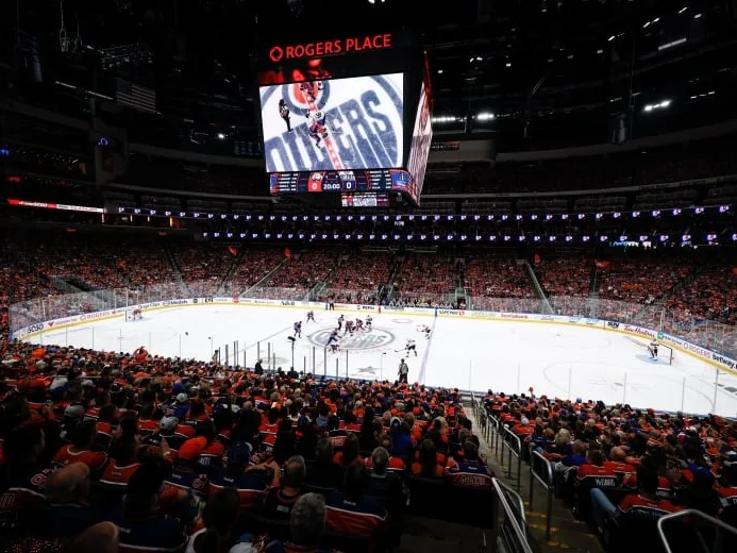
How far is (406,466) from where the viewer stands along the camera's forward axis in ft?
16.8

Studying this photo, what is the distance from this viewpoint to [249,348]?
2172 cm

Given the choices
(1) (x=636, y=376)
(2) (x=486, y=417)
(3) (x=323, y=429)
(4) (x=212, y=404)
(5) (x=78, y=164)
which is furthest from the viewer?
(5) (x=78, y=164)

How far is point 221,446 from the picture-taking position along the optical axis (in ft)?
15.7

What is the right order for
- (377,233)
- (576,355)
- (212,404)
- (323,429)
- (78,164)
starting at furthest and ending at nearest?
(377,233), (78,164), (576,355), (212,404), (323,429)

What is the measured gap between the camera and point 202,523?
2.74 m

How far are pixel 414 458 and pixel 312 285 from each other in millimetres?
37314

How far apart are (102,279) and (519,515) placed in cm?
4128

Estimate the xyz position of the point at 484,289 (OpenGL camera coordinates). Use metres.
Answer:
(11.48, -1.32, -37.58)

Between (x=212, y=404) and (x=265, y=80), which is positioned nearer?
(x=212, y=404)

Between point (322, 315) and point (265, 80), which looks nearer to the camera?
point (265, 80)

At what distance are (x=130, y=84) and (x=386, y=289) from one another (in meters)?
27.1

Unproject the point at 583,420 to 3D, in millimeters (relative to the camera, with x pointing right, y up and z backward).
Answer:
(5124, -3436, -9015)

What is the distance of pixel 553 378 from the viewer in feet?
57.4

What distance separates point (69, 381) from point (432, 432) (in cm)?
756

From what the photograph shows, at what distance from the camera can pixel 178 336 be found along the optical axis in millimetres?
24127

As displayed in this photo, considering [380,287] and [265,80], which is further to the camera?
[380,287]

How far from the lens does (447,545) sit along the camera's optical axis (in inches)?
161

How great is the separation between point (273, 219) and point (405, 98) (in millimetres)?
37711

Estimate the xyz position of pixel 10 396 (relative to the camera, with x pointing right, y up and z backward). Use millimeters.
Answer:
(-5780, -1930, -6243)

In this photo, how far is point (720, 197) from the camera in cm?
3114

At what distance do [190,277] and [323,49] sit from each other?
112 ft

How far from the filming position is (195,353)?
2046cm
